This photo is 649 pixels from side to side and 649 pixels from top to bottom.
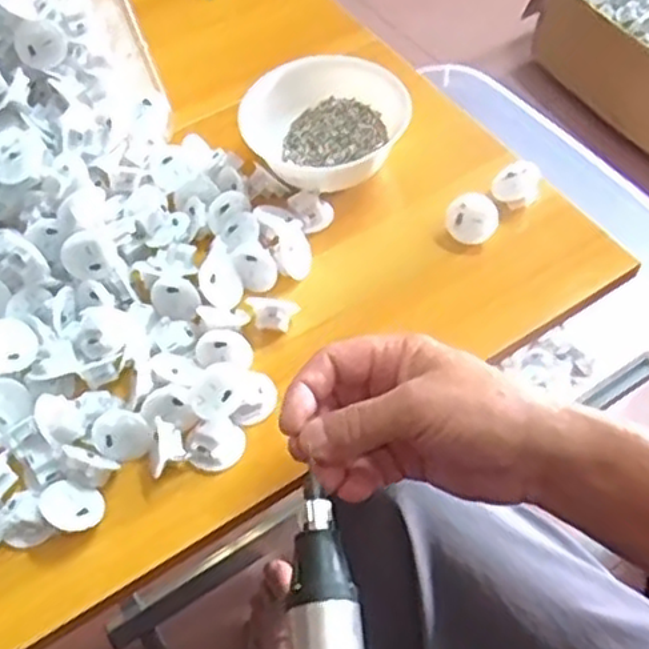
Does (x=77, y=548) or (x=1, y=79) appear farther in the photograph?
(x=1, y=79)

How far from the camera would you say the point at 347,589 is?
0.357m

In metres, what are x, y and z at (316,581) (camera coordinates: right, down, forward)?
(-0.003, 0.109, 0.357)

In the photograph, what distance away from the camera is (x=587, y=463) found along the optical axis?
1.233ft

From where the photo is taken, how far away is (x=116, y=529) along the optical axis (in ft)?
1.488

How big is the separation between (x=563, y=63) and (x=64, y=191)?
3.026 feet

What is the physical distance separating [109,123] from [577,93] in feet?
2.880

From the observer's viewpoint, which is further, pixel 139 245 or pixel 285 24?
pixel 285 24

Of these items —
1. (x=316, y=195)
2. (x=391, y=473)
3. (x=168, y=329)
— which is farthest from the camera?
(x=316, y=195)

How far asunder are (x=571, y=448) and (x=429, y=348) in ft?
0.270

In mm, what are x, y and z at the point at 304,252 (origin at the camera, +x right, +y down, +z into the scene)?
(-13, -47, 535)

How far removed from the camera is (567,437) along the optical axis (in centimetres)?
37.5

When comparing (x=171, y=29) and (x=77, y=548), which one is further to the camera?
(x=171, y=29)

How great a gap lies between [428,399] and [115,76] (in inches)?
12.84

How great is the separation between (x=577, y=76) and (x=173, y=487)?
3.213 ft

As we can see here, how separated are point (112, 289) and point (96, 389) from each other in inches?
2.58

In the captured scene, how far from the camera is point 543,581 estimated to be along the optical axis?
0.460m

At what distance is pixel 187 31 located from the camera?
0.720 m

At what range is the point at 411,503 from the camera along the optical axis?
47.7 cm

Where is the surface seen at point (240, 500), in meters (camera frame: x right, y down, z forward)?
(-0.046, 0.096, 0.457)

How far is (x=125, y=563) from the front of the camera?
1.457 ft

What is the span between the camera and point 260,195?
568 millimetres

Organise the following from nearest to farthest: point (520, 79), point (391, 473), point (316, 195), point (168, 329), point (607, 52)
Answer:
1. point (391, 473)
2. point (168, 329)
3. point (316, 195)
4. point (607, 52)
5. point (520, 79)
